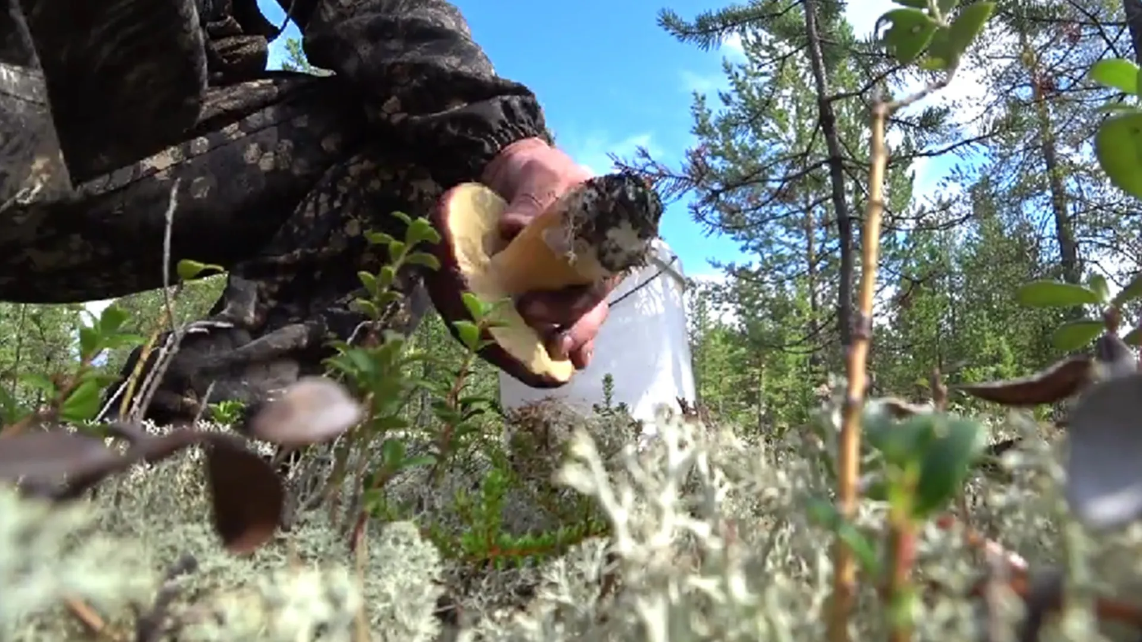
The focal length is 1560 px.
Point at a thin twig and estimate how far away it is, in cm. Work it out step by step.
Position in the image: (167, 252)
Edges: (171, 330), (176, 178)
Apparent size = sqrt((176 - 171)^2 + (330 - 178)^2) = 152 px
Physical size ≈ 5.9 cm
Distance = focal length * physical size / apparent size = 1560 * 5.9 / 152 = 60.6 cm
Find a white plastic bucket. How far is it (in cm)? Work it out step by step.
Position in the image: (631, 348)
Edges: (506, 409), (684, 292)
Apparent size = sqrt((684 - 506)^2 + (409 - 292)^2) = 213 px
Physical size ≈ 20.4 cm
Distance = focal length * physical size / apparent size = 1560 * 20.4 / 213 = 149.4 cm
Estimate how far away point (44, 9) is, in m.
0.771
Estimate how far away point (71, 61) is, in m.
0.798
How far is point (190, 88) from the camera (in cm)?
82.6
